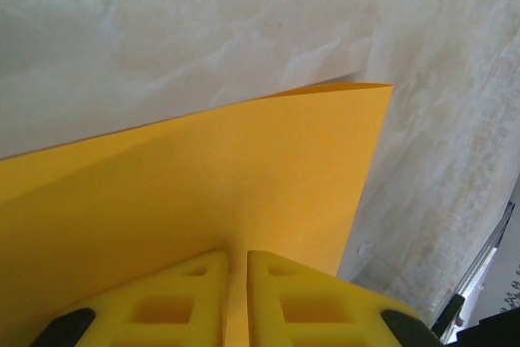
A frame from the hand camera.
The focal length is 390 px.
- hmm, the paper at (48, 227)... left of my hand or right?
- The answer is left.
